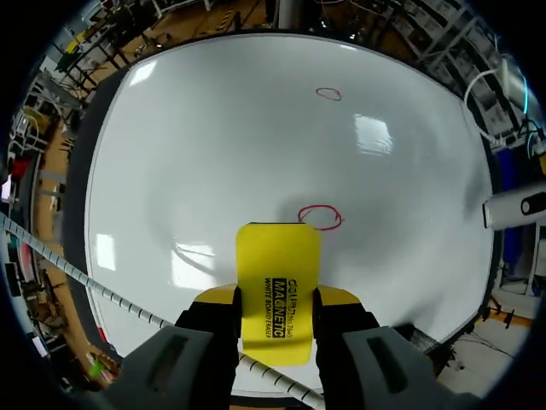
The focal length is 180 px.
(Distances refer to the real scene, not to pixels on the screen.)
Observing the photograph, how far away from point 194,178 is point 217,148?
0.042m

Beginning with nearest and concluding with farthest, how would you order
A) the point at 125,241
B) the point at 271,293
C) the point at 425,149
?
the point at 271,293, the point at 125,241, the point at 425,149

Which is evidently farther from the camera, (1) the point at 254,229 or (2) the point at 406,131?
(2) the point at 406,131

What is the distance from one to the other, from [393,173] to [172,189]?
264 millimetres

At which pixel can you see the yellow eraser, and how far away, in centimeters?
(277,277), 9.1 centimeters

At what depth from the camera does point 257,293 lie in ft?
0.297

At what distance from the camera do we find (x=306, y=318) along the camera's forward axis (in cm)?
8.9

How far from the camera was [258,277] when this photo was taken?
91 millimetres

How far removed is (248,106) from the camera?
0.189 m

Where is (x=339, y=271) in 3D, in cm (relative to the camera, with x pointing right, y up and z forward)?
(6.7, -6.6, 17.6)

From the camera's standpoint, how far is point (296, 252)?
0.092 m

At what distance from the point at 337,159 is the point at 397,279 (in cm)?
16.8

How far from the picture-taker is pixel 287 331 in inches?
3.48

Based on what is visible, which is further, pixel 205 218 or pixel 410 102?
pixel 410 102

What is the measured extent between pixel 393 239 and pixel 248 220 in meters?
0.169

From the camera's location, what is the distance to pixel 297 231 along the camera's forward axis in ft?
0.307

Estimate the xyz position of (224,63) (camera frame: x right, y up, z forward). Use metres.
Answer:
(-0.079, 0.218, 0.196)

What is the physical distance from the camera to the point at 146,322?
6.28 inches
